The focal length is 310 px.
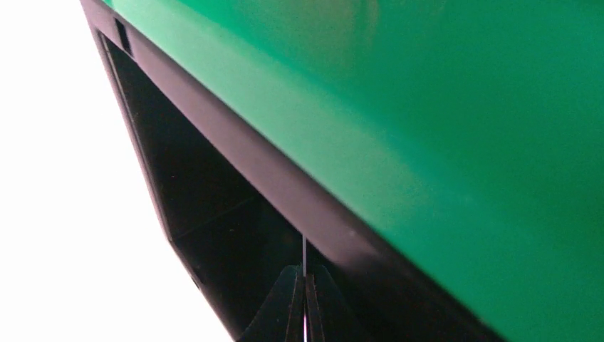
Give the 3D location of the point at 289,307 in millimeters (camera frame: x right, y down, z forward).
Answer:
(-3, 29, 66)

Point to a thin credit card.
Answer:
(305, 249)

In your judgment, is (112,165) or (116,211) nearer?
(112,165)

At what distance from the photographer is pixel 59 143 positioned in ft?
0.74

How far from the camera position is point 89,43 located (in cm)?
20.7

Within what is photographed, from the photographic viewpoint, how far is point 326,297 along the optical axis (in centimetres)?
7.0

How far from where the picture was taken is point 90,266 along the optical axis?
29.6cm

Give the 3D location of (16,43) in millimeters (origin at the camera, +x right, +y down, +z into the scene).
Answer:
(-174, -79, 184)

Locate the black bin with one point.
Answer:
(214,214)

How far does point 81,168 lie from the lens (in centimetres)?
24.5

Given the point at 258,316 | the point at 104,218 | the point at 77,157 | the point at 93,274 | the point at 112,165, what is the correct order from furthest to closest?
the point at 93,274
the point at 104,218
the point at 112,165
the point at 77,157
the point at 258,316

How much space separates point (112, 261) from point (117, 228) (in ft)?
0.14

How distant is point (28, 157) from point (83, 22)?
104mm

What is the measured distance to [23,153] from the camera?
214mm

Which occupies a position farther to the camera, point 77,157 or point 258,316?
point 77,157

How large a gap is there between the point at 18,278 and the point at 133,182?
0.12 meters

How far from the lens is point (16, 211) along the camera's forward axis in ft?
0.75

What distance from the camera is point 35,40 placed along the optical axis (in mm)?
189

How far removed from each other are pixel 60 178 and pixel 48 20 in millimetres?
116
